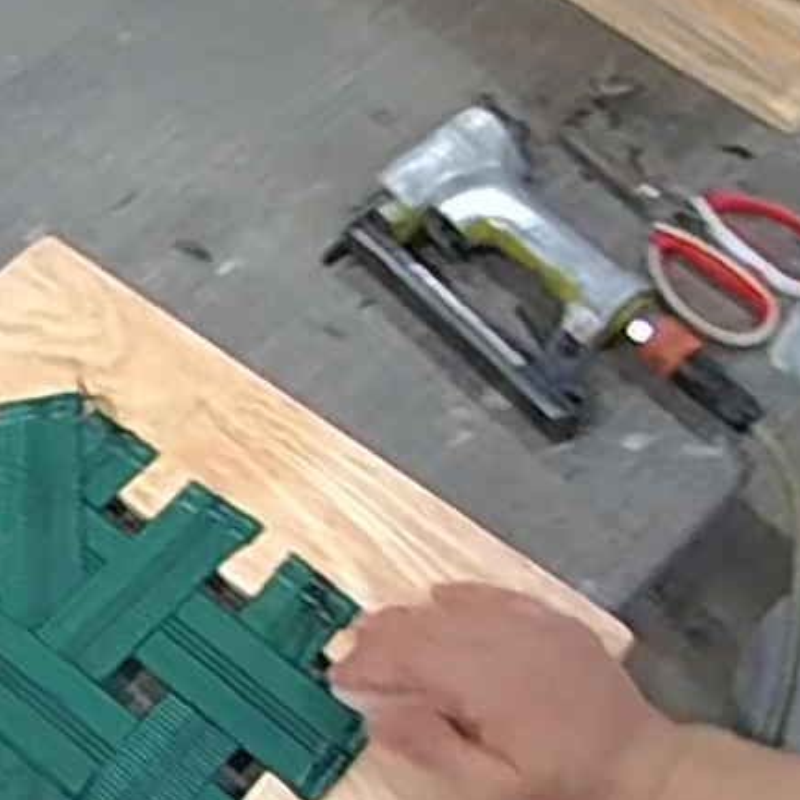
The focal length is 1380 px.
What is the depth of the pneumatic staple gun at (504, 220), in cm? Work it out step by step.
Endpoints: (400, 156), (752, 433)
Real size: about 25.2 cm
Size in the image = sqrt((752 - 400)^2 + (433 - 156)^2) = 448 px
Depth = focal length * real size / size in the image = 1380 * 25.2 / 448 = 77.6 cm
